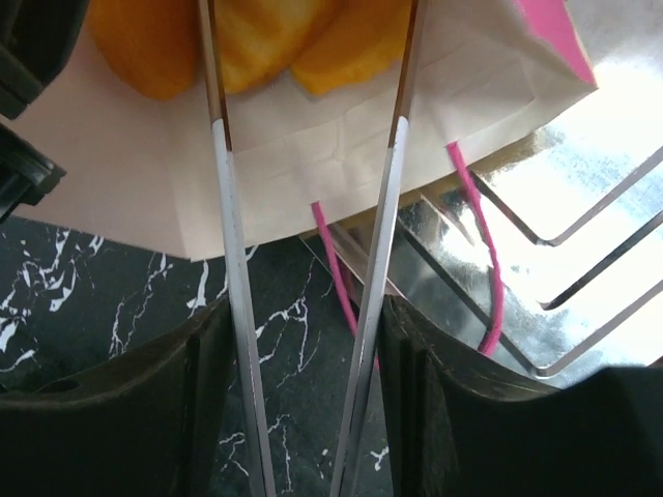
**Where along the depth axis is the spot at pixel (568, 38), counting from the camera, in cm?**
19.5 centimeters

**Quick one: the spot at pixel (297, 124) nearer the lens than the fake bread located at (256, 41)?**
No

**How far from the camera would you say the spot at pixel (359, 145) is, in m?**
0.238 meters

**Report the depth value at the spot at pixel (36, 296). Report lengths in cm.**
31.0 centimeters

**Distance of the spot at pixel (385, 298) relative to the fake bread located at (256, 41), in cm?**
14.1 centimeters

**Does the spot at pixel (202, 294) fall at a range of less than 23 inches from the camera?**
Yes

